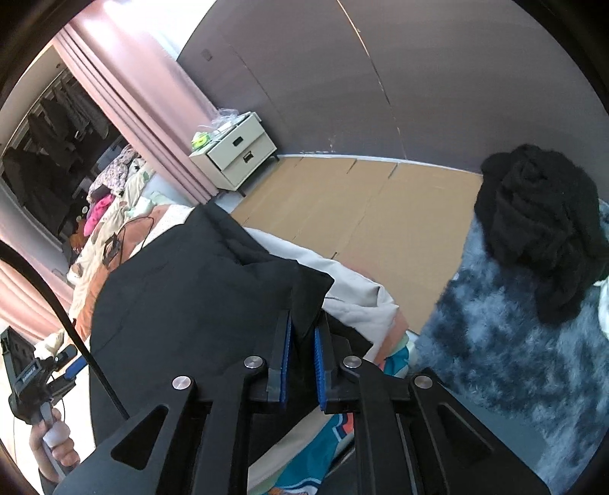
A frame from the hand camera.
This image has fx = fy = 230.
### closest to cam between the point at <279, 387> and the point at <240, 456>?
The point at <240, 456>, it seems.

### Find the distance between the point at <259, 386> and the camera. A rough figure will do.
7cm.

### Please report the distance between the lens and the point at <333, 408>. A rough figure will do.
Estimated at 7cm.

### Calculate the distance from the point at <330, 399> to the point at <257, 379>. A rough figure will do.
Roughly 3cm in a straight line.

